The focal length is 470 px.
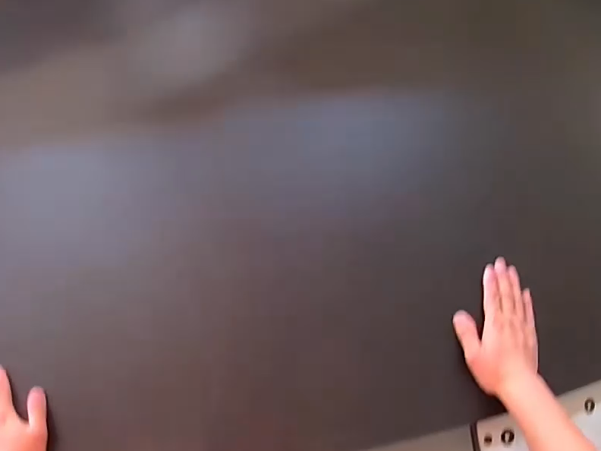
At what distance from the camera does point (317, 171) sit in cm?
129.7

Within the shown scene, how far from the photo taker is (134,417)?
4.071 feet

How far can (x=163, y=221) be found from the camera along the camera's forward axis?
4.182ft

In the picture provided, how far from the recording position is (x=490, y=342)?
531 mm

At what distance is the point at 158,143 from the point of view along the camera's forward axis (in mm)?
1253

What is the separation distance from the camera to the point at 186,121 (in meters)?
1.32

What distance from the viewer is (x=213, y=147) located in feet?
4.21

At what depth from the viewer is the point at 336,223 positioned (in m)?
1.28

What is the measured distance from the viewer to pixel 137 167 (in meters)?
1.24
